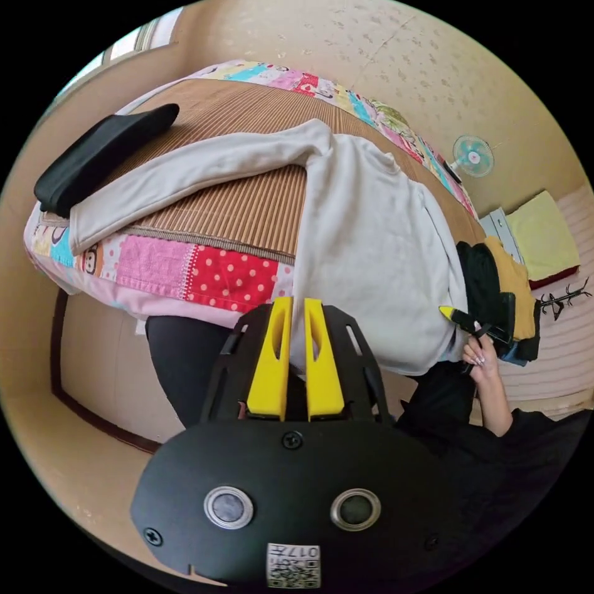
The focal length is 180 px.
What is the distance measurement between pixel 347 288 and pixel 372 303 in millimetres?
75

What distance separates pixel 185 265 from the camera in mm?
277

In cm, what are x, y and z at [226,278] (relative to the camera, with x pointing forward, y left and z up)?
(29.8, 12.3, 3.2)

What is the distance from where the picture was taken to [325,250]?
0.34m

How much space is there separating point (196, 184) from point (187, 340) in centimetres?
30.6

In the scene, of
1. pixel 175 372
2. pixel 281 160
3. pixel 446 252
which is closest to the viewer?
pixel 175 372

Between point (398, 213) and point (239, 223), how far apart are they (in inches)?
19.26

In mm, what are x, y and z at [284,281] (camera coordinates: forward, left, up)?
(323, 23, 27)

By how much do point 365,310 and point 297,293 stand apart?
161mm

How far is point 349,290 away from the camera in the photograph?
13.89 inches

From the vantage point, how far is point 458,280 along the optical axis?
0.46 m

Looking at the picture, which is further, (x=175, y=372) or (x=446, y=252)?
(x=446, y=252)

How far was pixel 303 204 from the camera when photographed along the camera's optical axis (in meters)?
0.37

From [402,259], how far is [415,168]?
0.87 meters

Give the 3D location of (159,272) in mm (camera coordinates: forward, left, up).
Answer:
(265, 249, 46)

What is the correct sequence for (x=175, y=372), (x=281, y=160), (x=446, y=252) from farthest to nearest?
(x=446, y=252)
(x=281, y=160)
(x=175, y=372)

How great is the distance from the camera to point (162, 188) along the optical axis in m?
0.27

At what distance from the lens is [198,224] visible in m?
0.29

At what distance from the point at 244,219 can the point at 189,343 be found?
0.25m

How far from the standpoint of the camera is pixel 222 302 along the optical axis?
0.30 metres

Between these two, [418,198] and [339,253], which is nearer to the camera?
[339,253]

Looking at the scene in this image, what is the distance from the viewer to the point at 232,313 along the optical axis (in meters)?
0.30

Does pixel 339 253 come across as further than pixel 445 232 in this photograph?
No
